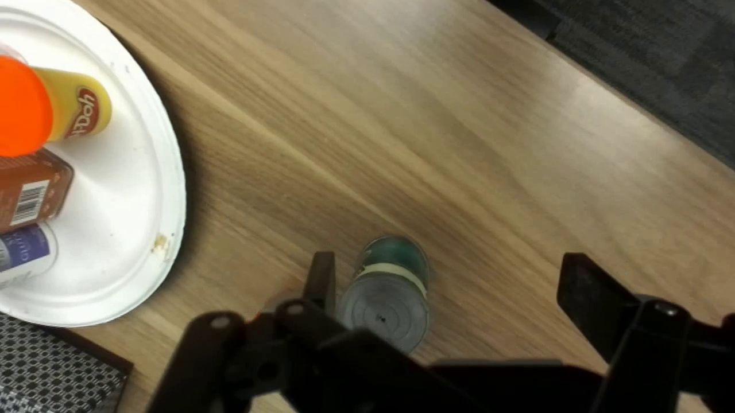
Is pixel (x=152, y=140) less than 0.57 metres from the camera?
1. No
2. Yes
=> 2.
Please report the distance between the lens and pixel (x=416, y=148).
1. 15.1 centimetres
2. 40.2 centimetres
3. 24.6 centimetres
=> 3.
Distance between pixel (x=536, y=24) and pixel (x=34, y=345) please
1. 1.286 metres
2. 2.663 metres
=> 1.
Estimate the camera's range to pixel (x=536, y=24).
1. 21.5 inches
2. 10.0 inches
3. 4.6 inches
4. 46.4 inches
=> 4.
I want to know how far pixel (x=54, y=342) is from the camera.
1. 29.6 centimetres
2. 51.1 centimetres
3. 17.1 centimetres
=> 1.
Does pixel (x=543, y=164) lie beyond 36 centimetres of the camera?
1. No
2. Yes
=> 1.
